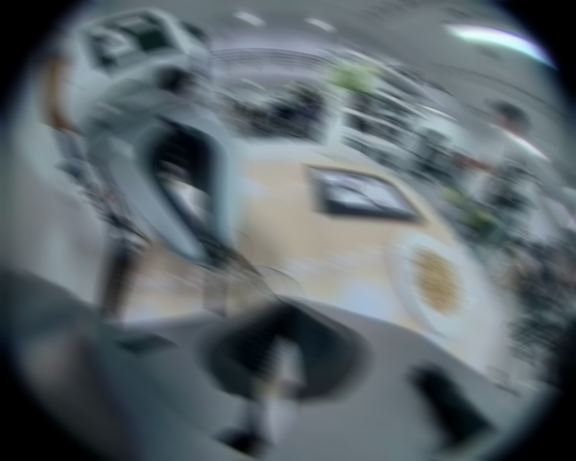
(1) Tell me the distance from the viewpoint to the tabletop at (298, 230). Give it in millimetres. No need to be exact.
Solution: 173 mm
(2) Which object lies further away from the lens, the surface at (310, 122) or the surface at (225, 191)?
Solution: the surface at (310, 122)
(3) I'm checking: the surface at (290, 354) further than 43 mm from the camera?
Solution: yes
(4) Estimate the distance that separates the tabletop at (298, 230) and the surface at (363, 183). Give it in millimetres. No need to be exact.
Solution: 202 mm
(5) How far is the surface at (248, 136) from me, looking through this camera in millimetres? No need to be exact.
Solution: 2598 mm
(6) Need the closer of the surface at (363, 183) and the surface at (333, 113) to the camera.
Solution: the surface at (363, 183)
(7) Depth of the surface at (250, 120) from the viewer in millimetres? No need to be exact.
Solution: 3245 mm
